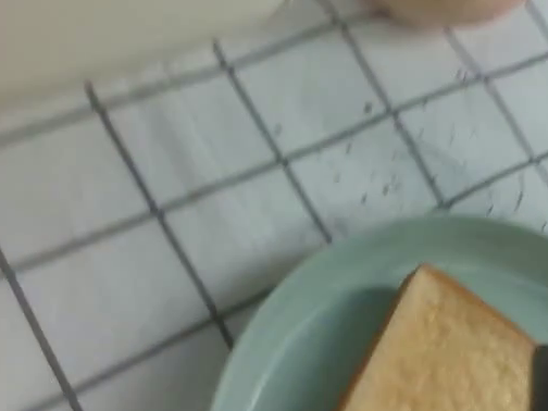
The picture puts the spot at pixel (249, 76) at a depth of 0.38 m.
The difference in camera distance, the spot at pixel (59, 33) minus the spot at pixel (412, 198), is -0.10 m.
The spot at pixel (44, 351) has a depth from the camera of 0.32 m.
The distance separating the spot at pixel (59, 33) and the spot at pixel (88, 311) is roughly 0.09 m.
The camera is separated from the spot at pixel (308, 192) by 0.37 m.
